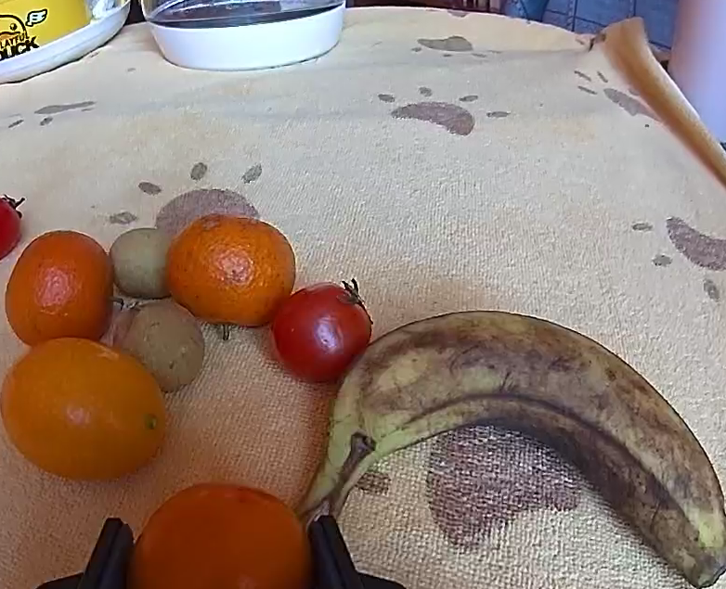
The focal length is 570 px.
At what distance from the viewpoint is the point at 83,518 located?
0.126 metres

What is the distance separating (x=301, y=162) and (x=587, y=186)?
14.0 cm

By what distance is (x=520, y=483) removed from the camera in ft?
0.475

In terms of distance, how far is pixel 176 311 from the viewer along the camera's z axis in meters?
0.157

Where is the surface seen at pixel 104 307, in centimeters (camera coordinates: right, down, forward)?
(-7.9, 0.3, 16.4)

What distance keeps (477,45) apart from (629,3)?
744 millimetres

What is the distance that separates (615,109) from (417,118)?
0.494 ft

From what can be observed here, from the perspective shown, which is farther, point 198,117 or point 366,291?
point 198,117

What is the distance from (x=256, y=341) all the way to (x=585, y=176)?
0.192m

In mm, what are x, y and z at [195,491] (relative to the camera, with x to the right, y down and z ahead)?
(-33, 40, 107)

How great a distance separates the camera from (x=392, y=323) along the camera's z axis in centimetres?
18.7

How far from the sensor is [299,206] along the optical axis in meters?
0.240

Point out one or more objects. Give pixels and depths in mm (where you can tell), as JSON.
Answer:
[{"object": "yellow paw-print tablecloth", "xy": [549, 163], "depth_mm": 278}, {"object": "pale pink cylindrical flask", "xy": [721, 29]}, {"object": "white saucer", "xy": [49, 52], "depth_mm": 391}]

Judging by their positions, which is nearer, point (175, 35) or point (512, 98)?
point (512, 98)

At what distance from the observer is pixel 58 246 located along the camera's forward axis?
0.160 metres

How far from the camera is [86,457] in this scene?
12.0 cm

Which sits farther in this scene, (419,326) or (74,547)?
(419,326)

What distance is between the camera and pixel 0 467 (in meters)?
0.135
